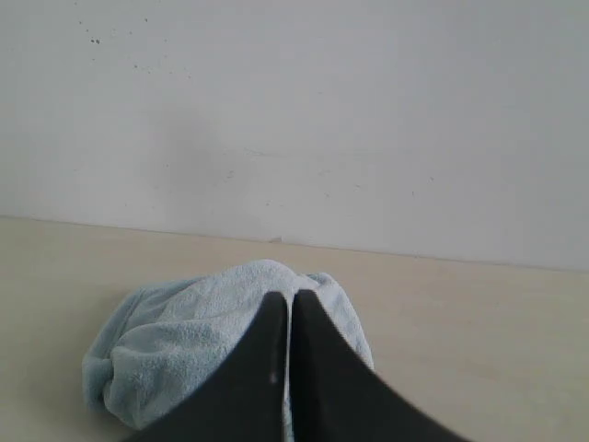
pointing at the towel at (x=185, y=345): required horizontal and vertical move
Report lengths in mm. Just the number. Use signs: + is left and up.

[75, -139]

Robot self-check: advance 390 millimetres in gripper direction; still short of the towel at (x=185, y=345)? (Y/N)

N

